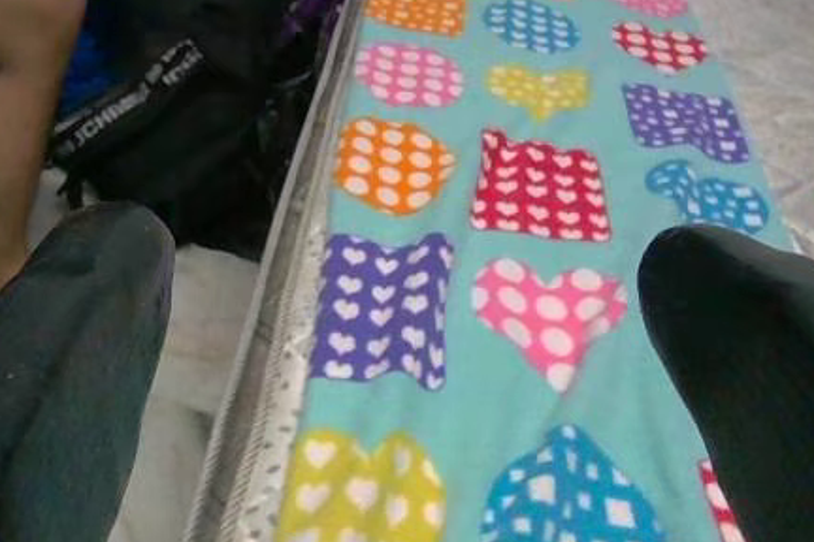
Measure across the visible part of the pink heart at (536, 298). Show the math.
Actual size ~ 10.3 cm
Opposite edges: (490, 263), (592, 340)
Apparent size = sqrt((592 - 490)**2 + (340 - 263)**2) = 128 px
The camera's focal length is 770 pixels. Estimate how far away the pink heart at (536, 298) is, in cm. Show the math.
Depth = focal length * actual size / apparent size = 770 * 10.3 / 128 = 62.0 cm
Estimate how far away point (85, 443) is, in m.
0.071
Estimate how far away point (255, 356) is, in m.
0.583
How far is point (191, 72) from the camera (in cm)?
116.0
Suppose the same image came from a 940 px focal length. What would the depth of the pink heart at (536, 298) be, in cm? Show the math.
Depth = focal length * actual size / apparent size = 940 * 10.3 / 128 = 75.6 cm
